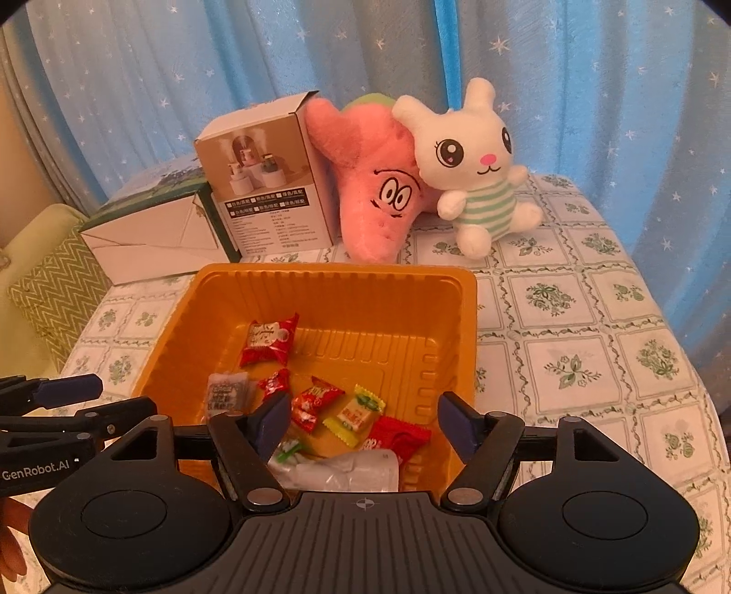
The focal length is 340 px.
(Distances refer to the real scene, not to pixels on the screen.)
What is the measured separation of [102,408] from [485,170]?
0.374 metres

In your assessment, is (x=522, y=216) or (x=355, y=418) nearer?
(x=355, y=418)

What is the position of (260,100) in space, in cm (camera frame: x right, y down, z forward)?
(-22.6, -46.7, 61.0)

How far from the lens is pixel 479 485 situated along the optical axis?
0.060m

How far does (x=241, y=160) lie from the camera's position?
1.130 feet

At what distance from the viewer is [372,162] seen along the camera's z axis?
0.356m

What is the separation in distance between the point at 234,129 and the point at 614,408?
46.6 cm

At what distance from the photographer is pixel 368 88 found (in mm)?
491

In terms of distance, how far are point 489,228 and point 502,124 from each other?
0.119 m

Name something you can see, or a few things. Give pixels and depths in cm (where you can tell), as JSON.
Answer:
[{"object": "clear wrapper", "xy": [338, 471]}, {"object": "yellow candy", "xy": [354, 414], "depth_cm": 26.1}, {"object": "red packet", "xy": [398, 437], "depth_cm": 23.4}]

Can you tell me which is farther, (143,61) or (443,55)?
(143,61)

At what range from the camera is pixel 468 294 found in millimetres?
248

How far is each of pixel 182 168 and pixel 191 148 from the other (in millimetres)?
347

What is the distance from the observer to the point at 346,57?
468 mm

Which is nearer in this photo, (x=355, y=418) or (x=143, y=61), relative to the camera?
(x=355, y=418)

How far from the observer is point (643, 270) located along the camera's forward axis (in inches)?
22.40

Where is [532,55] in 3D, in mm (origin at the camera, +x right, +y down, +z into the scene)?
(243, -376, 340)

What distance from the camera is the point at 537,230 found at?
0.387 metres
